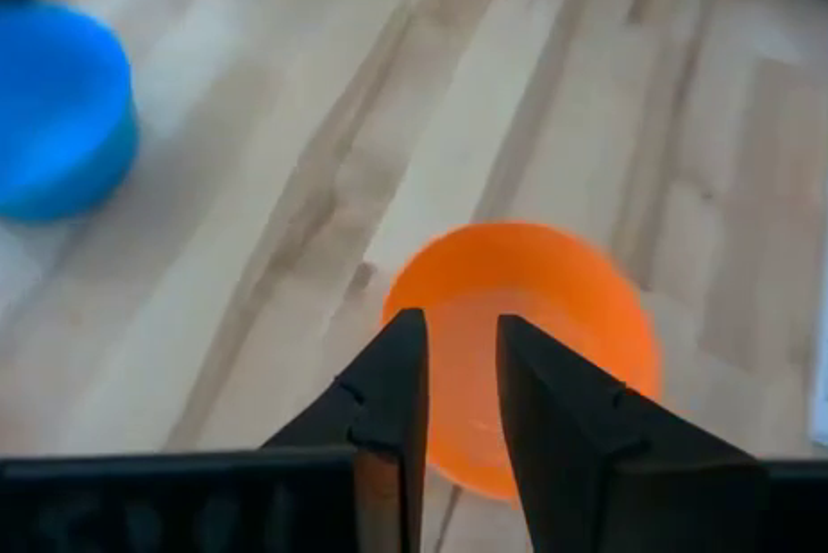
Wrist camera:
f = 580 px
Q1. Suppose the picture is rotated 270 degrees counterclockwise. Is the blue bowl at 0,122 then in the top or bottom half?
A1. Top.

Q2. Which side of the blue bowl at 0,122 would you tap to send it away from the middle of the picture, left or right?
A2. Right.

